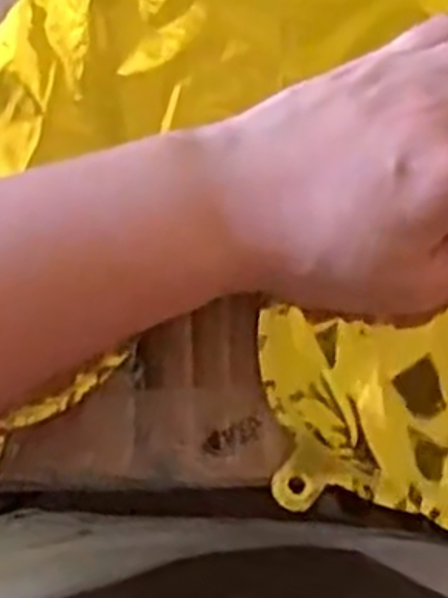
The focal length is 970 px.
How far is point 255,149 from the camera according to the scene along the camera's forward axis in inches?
11.59

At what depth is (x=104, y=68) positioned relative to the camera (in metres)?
0.350

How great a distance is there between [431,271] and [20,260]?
0.120 meters

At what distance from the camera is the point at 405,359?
0.324 metres

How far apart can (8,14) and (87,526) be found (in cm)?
26.0

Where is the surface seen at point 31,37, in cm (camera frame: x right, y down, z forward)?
(-7.0, -9.5, 35.2)

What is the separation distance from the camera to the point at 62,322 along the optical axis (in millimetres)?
285

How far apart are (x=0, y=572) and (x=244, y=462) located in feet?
0.695

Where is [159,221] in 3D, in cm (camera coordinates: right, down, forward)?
(-1.8, -2.3, 28.3)

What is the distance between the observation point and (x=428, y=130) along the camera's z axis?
0.280 meters

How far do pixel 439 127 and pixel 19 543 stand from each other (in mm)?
316

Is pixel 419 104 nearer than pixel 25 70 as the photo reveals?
Yes

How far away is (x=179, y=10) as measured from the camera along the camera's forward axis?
13.81 inches

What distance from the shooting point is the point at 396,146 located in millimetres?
280

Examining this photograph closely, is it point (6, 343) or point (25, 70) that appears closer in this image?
point (6, 343)

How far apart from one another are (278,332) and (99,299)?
6.8cm

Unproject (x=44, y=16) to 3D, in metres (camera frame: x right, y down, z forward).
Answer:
(-0.066, -0.104, 0.354)

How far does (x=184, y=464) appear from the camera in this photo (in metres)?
0.332

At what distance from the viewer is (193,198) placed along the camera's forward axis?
28.5cm

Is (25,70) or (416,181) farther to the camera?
(25,70)
